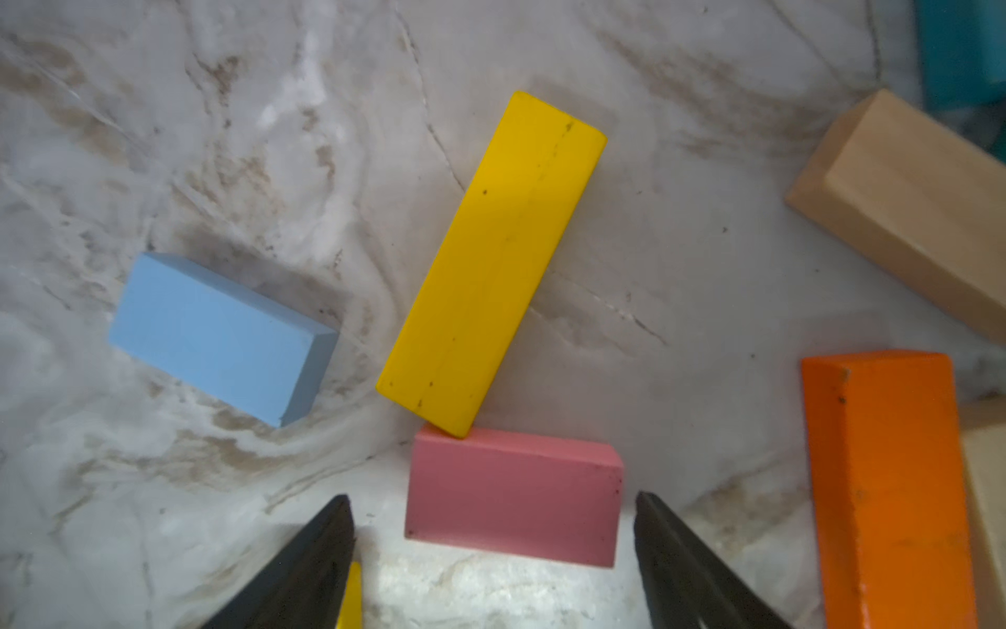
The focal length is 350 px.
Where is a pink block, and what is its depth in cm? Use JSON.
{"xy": [513, 489], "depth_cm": 9.9}
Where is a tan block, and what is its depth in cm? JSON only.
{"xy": [914, 212], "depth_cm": 9.3}
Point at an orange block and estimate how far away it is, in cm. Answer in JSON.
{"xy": [892, 489], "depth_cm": 9.3}
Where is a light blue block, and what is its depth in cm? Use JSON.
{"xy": [218, 338], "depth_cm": 10.4}
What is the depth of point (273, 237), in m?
0.118
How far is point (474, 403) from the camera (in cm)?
10.0
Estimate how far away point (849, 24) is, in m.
0.107
